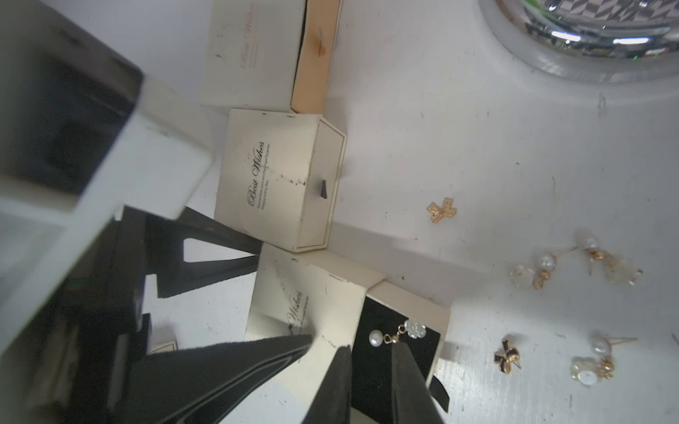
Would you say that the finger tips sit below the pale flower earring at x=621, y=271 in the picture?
yes
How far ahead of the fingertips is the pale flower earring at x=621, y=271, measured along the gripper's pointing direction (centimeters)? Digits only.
3.0
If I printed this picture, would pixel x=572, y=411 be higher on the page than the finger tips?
no
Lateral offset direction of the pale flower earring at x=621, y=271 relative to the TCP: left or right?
right
